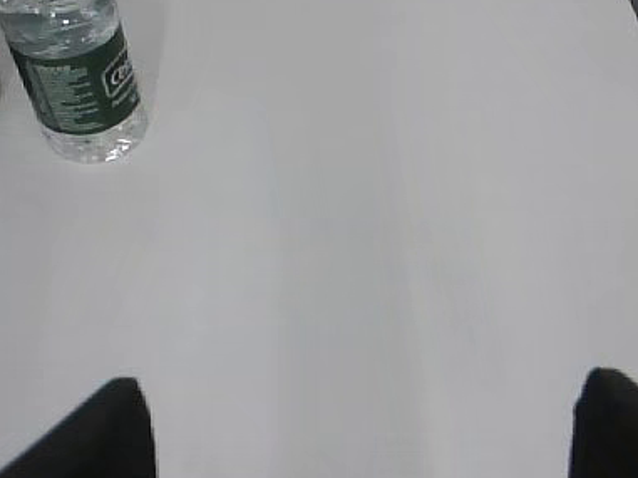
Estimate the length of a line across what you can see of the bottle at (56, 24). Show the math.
Physical size ~ 5.5 cm
Edges: (8, 41), (116, 5)
Size in the image = sqrt((116 - 8)**2 + (41 - 5)**2) = 114 px
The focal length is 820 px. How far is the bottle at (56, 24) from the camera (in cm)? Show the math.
Distance = focal length * physical size / size in the image = 820 * 5.5 / 114 = 39.6 cm
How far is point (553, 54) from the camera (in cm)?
55.2
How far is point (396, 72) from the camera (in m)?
0.534
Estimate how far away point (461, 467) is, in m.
0.357
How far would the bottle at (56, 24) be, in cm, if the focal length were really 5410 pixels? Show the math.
Distance = focal length * physical size / size in the image = 5410 * 5.5 / 114 = 261.0 cm
